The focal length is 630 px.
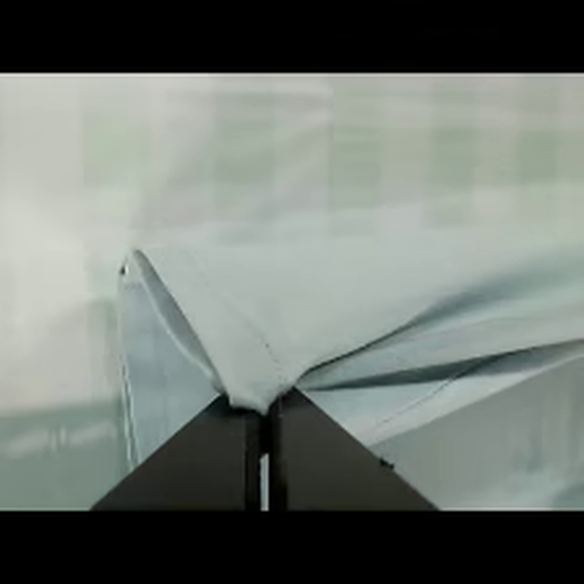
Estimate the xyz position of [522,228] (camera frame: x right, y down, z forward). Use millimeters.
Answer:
(184, -55, 461)

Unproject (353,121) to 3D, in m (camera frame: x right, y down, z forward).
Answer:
(0.053, -0.118, 0.407)

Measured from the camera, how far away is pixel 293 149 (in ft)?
1.294

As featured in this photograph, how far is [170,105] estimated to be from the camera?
36.6 centimetres

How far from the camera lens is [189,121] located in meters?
0.371

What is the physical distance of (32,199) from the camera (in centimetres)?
34.5

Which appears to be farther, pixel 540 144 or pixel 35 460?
pixel 540 144

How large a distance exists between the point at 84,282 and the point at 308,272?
139mm

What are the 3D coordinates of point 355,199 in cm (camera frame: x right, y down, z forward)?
(5.5, -6.8, 41.3)

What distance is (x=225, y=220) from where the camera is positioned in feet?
1.259

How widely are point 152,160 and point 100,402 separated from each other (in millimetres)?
145

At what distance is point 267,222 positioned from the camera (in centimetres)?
39.3

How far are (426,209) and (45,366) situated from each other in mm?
267

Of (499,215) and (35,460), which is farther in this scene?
(499,215)

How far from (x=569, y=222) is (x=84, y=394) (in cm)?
37.2

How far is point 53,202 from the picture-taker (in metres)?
0.349

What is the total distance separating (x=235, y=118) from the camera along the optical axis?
0.380 meters

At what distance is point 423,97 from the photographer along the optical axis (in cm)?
42.2

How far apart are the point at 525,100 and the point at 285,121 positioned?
186mm

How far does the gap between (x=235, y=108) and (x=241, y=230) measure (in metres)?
0.074

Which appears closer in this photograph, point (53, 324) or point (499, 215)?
point (53, 324)
